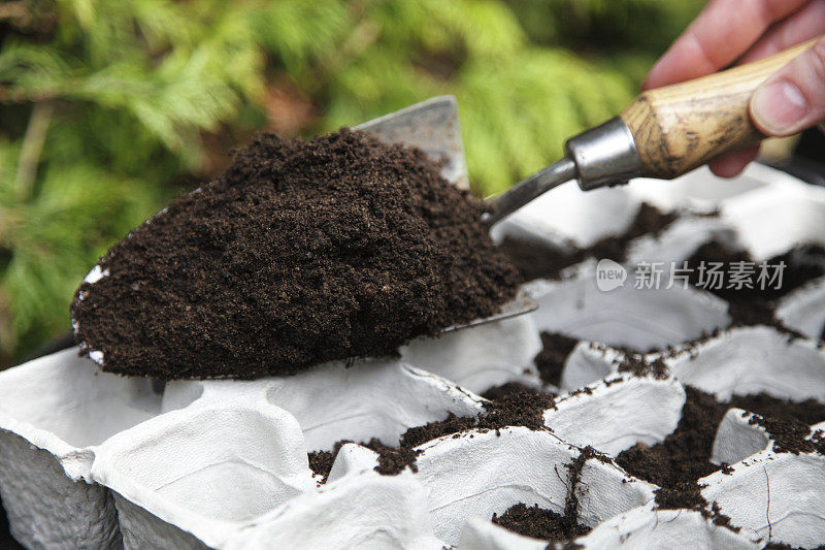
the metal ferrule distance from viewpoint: 334 mm.
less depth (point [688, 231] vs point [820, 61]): Point [820, 61].
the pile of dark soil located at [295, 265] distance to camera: 299 mm.
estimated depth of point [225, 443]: 291 mm.
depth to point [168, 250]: 314 mm.
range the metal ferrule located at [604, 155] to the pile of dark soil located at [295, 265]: 117 mm.
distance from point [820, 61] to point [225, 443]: 242 mm.
